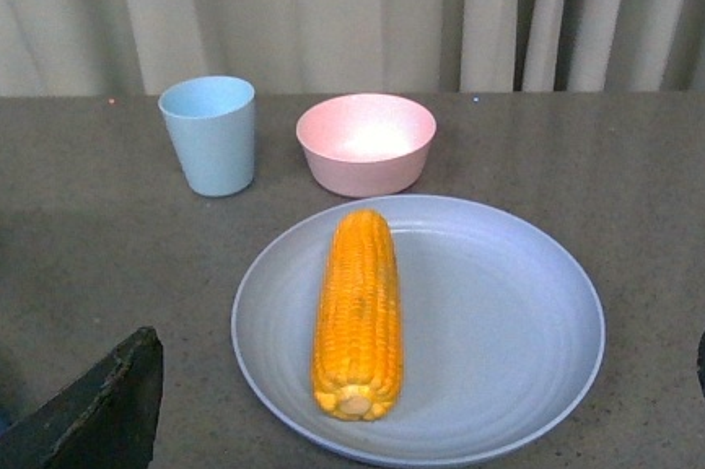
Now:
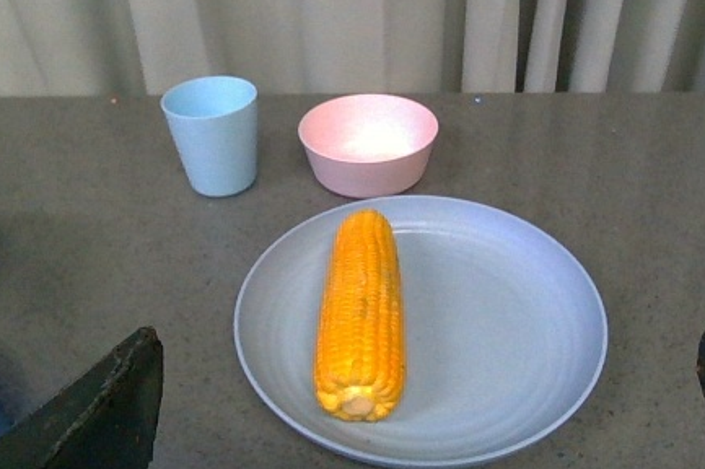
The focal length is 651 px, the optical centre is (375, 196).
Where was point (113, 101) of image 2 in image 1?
[111, 101]
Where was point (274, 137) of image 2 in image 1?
[272, 137]
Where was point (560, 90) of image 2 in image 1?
[559, 89]
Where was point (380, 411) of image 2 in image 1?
[377, 410]
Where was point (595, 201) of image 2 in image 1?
[593, 200]
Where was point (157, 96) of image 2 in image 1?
[155, 97]
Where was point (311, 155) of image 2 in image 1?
[309, 155]
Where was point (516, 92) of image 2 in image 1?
[515, 90]
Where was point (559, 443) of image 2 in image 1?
[556, 442]
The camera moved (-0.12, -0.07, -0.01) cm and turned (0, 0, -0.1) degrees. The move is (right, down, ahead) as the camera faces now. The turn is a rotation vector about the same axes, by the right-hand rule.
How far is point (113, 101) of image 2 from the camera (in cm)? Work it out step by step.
Same point in image 1: (111, 101)
Lens distortion: small
Corrected for the turn = (111, 101) rotated by (0, 0, 0.1) degrees = (111, 101)
Disparity in x = 111 - 113 = -2 px, too small to triangulate
Depth ≈ 69.8 cm
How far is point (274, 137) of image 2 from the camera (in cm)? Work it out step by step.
Same point in image 1: (272, 137)
Lens distortion: small
Corrected for the turn = (272, 137) rotated by (0, 0, 0.1) degrees = (272, 137)
Disparity in x = 272 - 274 = -2 px, too small to triangulate
Depth ≈ 62.8 cm
